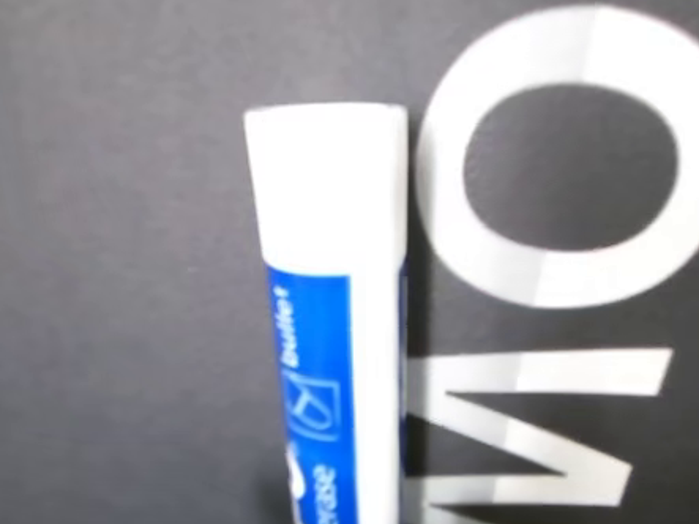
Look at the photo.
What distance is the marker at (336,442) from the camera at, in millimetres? 70
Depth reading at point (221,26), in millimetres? 74
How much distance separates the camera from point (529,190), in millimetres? 72
